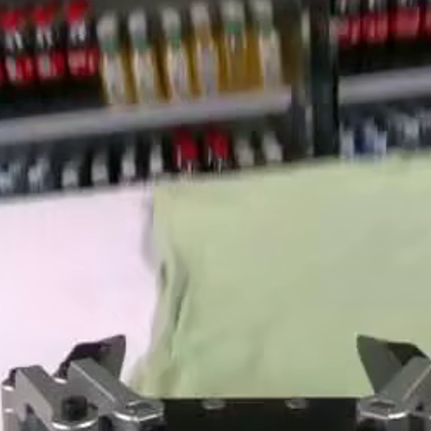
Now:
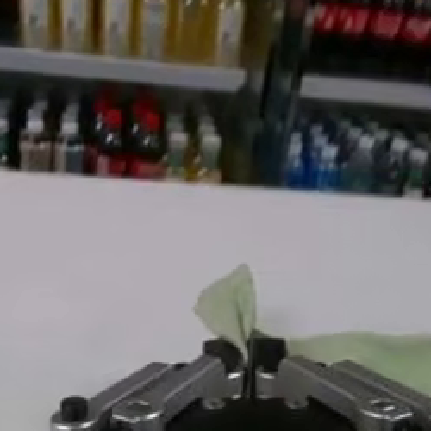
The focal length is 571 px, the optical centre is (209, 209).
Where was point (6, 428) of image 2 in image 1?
[136, 297]
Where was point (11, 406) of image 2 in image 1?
[137, 289]
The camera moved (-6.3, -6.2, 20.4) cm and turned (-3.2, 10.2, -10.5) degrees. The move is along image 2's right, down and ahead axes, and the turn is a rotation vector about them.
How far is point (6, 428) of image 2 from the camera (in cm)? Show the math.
Match in image 1: (136, 297)
Lens distortion: small
Without the rotation = (136, 297) rotated by (3.2, -10.2, 10.5) degrees = (18, 243)
Disparity in y = 243 - 428 = -185 px
Pixels from centre = 243 - 209 = 34 px
Depth = (focal length * move down - pixels from centre * move ahead) / disparity = (571 * (-6.2) - 34 * 20.4) / (-185) = (-3540.2 - 693.6) / (-185) = -4233.8 / (-185) = 22.9 cm
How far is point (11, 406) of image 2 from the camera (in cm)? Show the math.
Match in image 1: (137, 289)
Lens distortion: small
Without the rotation = (137, 289) rotated by (3.2, -10.2, 10.5) degrees = (20, 235)
Disparity in y = 235 - 406 = -171 px
Pixels from centre = 235 - 209 = 26 px
Depth = (focal length * move down - pixels from centre * move ahead) / disparity = (571 * (-6.2) - 26 * 20.4) / (-171) = (-3540.2 - 530.4) / (-171) = -4070.6 / (-171) = 23.8 cm
